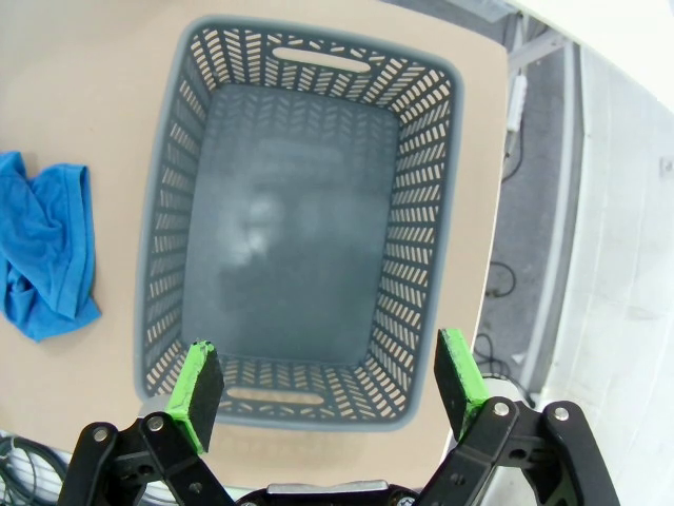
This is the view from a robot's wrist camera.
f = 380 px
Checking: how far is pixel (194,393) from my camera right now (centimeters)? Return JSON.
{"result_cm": 10.6}
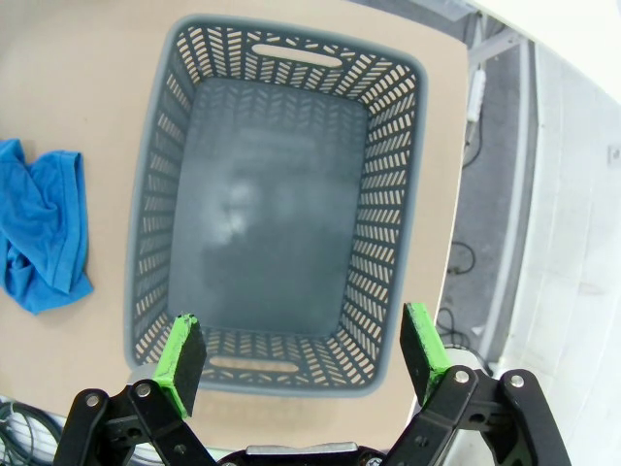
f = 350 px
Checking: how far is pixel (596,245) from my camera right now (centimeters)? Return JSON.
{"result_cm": 116.8}
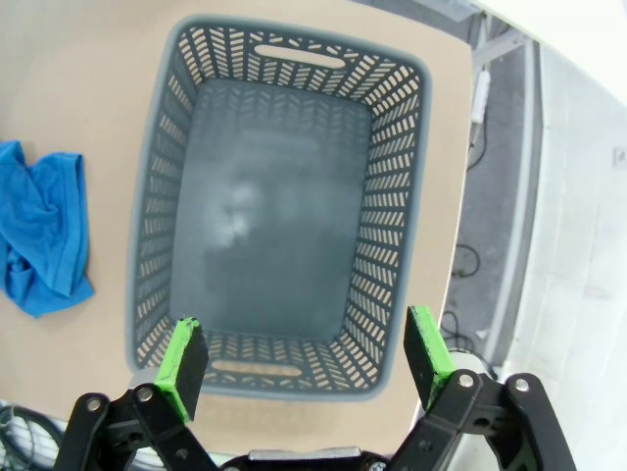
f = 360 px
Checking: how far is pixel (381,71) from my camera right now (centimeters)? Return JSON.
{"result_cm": 32.1}
